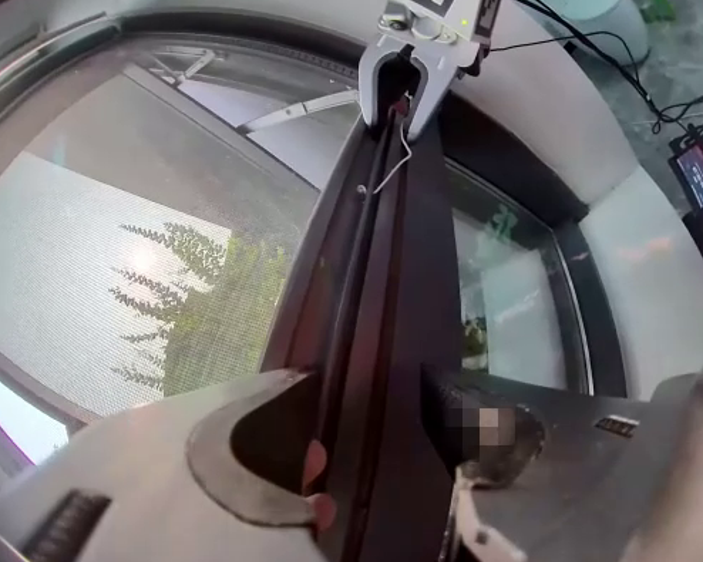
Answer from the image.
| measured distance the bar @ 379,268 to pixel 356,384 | 7cm. |
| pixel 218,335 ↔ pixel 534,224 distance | 88cm. |
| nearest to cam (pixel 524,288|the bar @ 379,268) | The bar @ 379,268. |
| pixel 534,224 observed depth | 52cm. |
